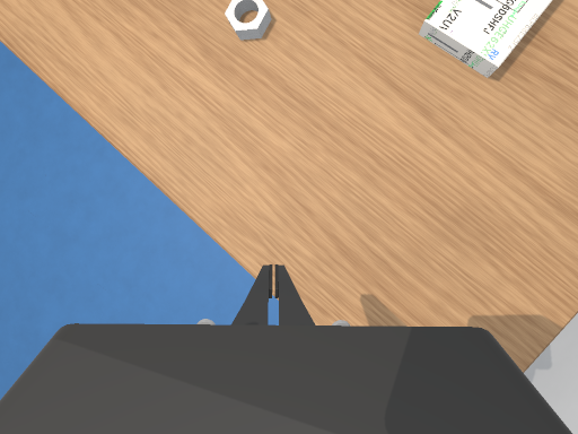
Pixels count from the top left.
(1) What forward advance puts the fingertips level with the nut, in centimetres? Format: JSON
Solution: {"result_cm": 21.6}
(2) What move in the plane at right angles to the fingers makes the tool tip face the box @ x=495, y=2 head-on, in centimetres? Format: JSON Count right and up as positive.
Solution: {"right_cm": 15.9, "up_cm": 12.3}
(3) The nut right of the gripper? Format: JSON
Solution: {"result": false}
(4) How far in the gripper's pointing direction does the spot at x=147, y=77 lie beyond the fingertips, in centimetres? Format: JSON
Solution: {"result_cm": 21.7}
